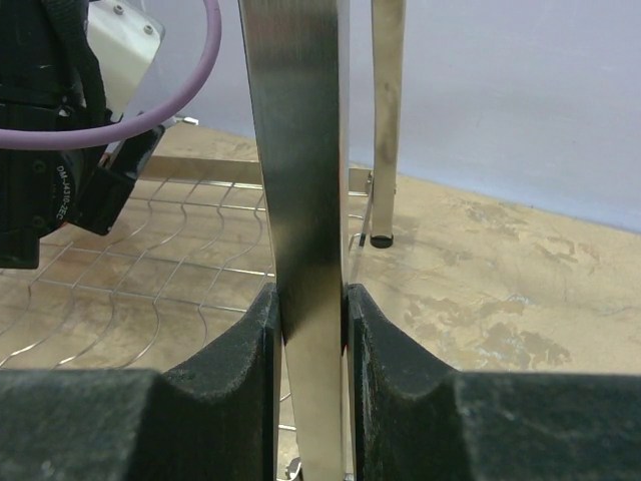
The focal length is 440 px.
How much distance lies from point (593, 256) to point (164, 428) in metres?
0.46

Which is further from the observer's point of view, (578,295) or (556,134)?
(556,134)

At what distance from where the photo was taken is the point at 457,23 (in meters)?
0.44

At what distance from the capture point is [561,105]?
43.2cm

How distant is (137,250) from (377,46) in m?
0.32

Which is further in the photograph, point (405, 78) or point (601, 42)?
point (405, 78)

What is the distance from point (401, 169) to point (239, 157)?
218 millimetres

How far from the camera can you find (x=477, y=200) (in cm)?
48.6

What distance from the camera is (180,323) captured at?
37.4 centimetres

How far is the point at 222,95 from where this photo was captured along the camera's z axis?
0.66m

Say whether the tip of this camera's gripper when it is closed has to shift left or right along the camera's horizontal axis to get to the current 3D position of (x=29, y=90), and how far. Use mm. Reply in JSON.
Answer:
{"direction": "left", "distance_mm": 126}

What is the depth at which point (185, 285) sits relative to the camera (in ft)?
1.35

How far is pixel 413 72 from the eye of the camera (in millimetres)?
490

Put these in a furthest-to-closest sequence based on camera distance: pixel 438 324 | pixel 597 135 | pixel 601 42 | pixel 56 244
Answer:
pixel 56 244 → pixel 597 135 → pixel 601 42 → pixel 438 324

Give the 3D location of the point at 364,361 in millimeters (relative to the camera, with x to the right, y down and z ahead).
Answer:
(8, 23, 82)

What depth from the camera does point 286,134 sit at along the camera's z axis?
8.6 cm

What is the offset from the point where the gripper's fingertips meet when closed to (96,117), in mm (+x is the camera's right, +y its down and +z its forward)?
(-116, -82, 78)

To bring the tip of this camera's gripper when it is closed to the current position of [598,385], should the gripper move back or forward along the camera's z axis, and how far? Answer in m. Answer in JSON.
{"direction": "back", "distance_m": 0.115}

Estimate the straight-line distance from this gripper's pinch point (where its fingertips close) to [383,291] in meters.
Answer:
0.25

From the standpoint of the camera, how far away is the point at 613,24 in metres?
0.38

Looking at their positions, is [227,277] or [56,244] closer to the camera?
[227,277]

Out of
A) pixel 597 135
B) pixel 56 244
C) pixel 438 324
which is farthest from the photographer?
pixel 56 244

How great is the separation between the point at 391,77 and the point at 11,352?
0.38m

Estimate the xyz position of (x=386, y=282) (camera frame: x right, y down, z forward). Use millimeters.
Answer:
(60, 38, 398)

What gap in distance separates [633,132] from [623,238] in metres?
0.10

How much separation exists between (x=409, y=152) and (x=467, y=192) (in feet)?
0.30

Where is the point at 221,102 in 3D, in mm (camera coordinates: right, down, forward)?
(-151, -210, 666)
